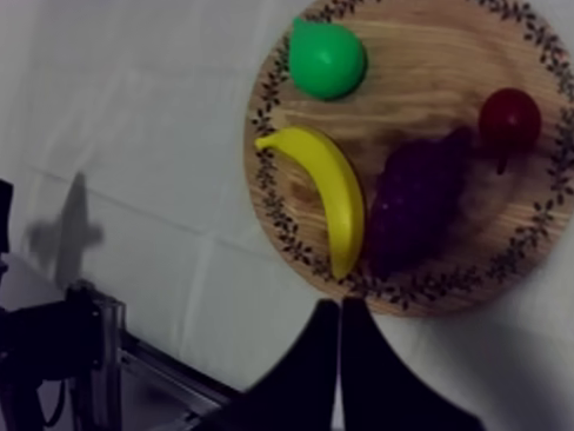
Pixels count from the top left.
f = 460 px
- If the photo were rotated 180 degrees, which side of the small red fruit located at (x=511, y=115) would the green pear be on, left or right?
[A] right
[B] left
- [A] right
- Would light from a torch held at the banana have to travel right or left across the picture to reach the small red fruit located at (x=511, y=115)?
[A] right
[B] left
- [A] right
